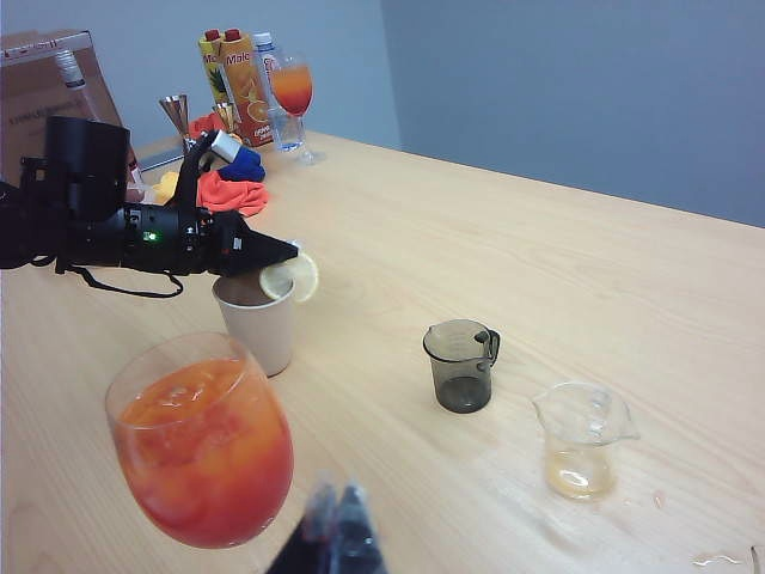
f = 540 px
Q1. What's the fingertip-to-target distance if the target is the lemon slice located at [295, 278] (cm)? No need to be exact. Tell me briefly.
A1. My estimate: 45cm.

Q2. Does the beige paper cup located at [256, 329] lie left or right of the jaws? Tell me briefly.
A2. I'd say left.

Q3. remaining fingertip advance to the beige paper cup located at [256, 329] (cm)? No need to be exact. Tell me briefly.
A3. 35cm ahead.

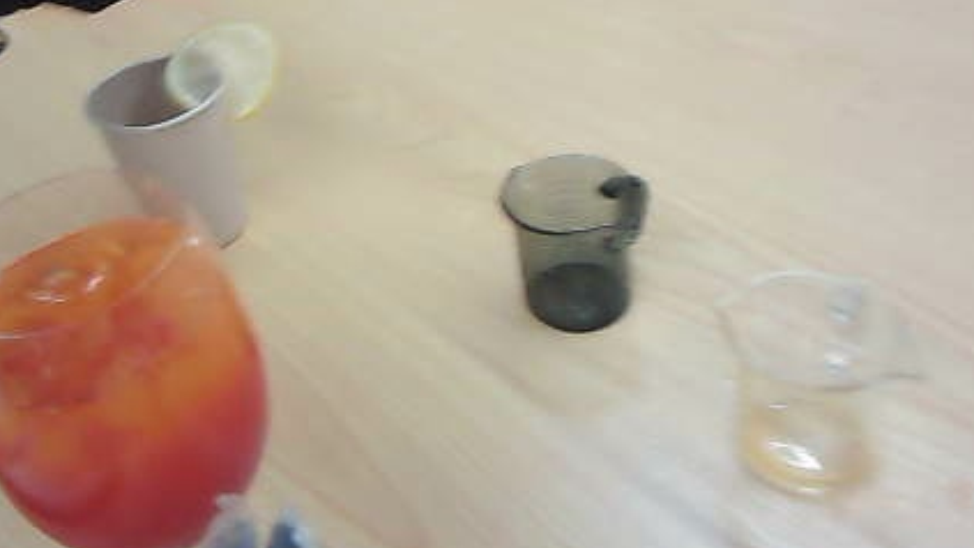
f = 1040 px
Q4. What's the fingertip-to-target distance if the target is the goblet located at [107, 374] (cm)? No need to be exact. Tell me briefly.
A4. My estimate: 15cm.

Q5. Does the paper cup located at [173, 150] lie left or right of the jaws? Tell me briefly.
A5. I'd say left.

Q6. remaining fingertip advance to the paper cup located at [173, 150] (cm)? No need to be exact. Tell me briefly.
A6. 38cm ahead.

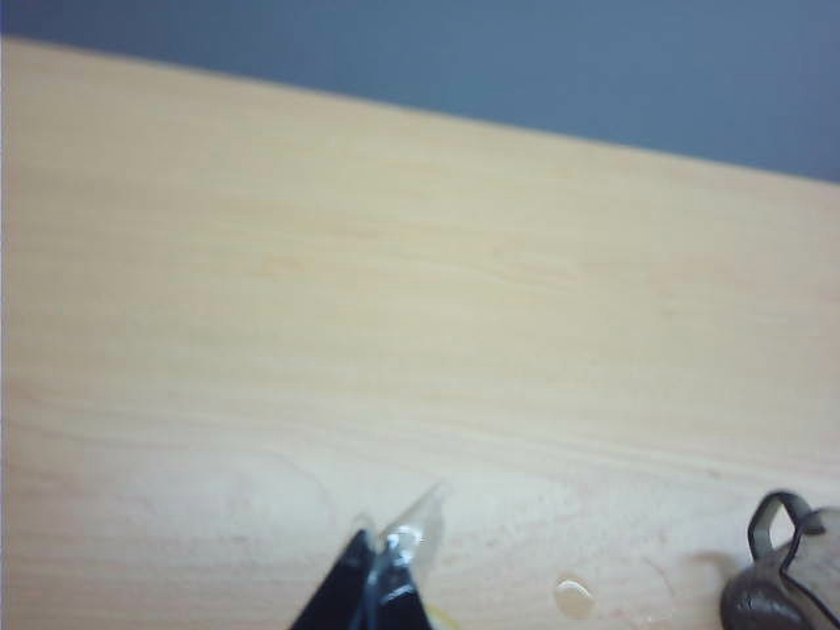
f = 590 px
Q7. What's the fingertip-to-target distance if the target is the droplet located at [574, 597] (cm)? No need to be exact. Tell me briefly.
A7. My estimate: 20cm.

